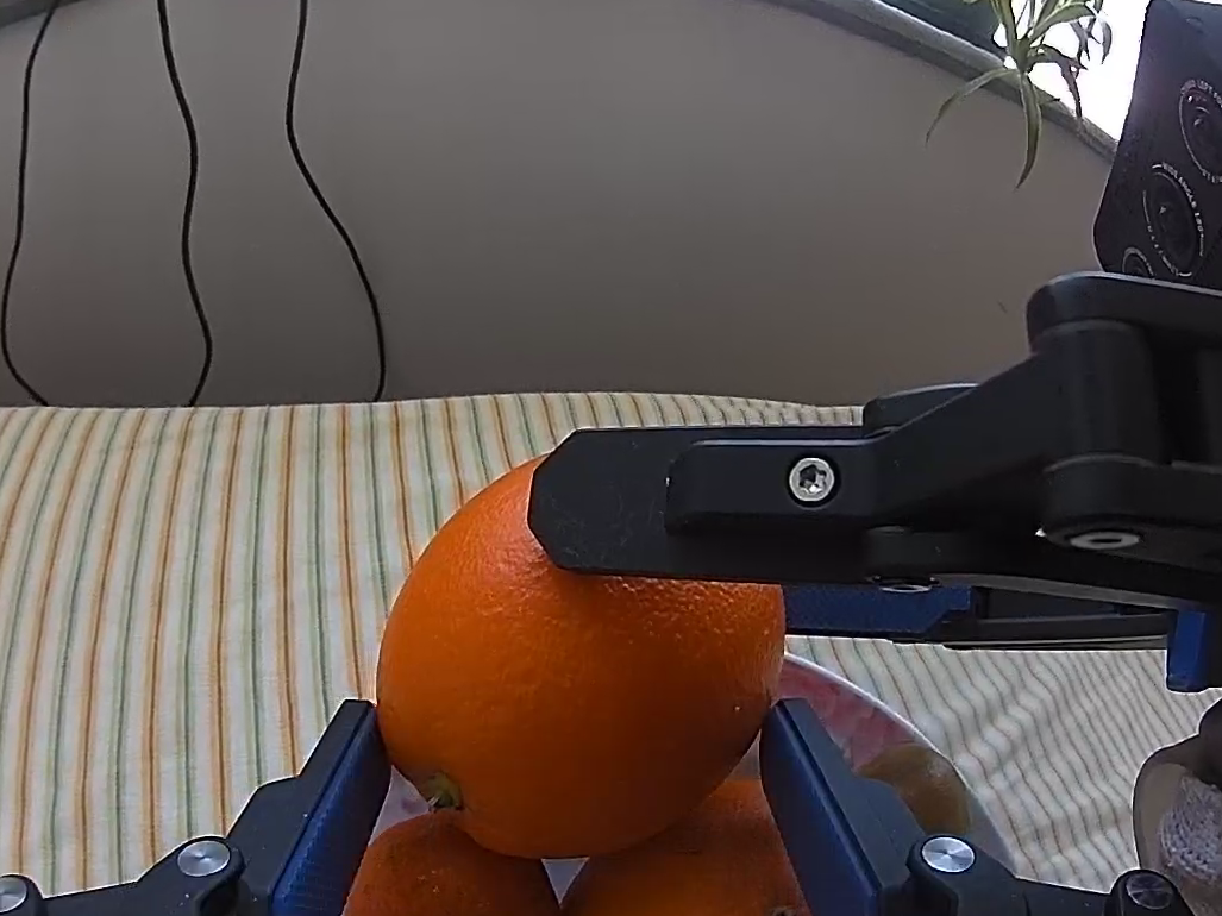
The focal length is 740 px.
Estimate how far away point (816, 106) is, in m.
0.365
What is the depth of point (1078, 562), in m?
0.065
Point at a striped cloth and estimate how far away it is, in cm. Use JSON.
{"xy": [117, 673], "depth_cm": 16.5}
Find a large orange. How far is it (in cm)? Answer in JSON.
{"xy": [574, 710], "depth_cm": 9.5}
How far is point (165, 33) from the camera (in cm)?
24.0
